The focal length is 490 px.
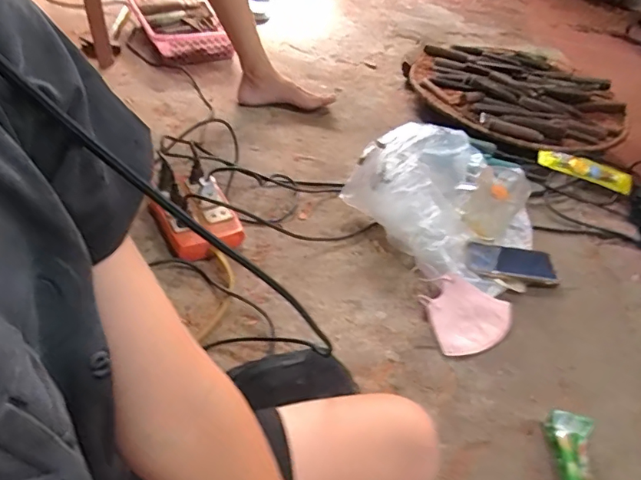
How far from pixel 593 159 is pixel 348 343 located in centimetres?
65.1

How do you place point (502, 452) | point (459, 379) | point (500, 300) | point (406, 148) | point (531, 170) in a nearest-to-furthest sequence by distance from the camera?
1. point (502, 452)
2. point (459, 379)
3. point (500, 300)
4. point (406, 148)
5. point (531, 170)

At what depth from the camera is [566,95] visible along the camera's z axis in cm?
111.6

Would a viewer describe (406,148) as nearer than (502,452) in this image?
No

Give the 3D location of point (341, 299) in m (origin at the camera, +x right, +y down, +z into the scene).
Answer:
(0.031, 0.087, 0.715)

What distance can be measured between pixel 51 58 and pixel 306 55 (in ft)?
3.828

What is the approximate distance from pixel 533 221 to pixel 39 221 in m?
0.839

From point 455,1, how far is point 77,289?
189.8cm

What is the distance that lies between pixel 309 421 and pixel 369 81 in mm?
994

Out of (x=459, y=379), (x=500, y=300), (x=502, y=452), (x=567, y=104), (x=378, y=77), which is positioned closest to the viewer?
(x=502, y=452)

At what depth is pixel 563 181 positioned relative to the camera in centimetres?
91.6

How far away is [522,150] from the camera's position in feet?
3.121

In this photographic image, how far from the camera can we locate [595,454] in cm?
56.4

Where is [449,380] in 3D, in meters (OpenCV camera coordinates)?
(0.169, 0.184, 0.638)

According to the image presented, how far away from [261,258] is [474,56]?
32.63 inches

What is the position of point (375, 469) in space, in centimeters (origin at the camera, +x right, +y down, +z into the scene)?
(4.6, 19.2, 40.8)

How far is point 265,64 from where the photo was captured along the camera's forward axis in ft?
3.342

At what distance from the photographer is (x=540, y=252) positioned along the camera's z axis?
797mm

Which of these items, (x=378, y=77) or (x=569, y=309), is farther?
(x=378, y=77)

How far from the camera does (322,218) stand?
0.858 meters

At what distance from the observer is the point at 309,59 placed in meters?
1.274

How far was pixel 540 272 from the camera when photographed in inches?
30.57

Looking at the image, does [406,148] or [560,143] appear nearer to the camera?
[406,148]
